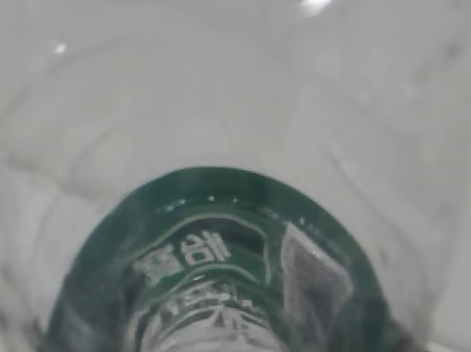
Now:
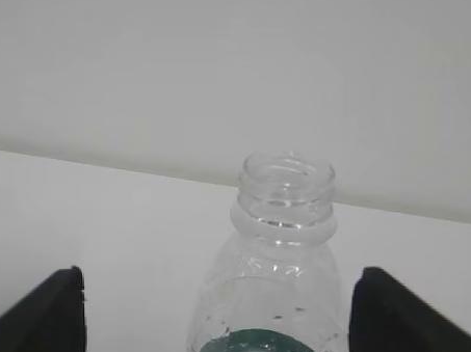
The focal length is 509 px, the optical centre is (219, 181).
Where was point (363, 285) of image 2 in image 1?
on the gripper
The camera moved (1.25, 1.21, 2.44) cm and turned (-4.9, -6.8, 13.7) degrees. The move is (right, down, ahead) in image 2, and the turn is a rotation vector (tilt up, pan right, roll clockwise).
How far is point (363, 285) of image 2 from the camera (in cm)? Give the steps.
Match in image 1: it moves with the camera, so can't triangulate
Estimated depth ≈ 11.0 cm
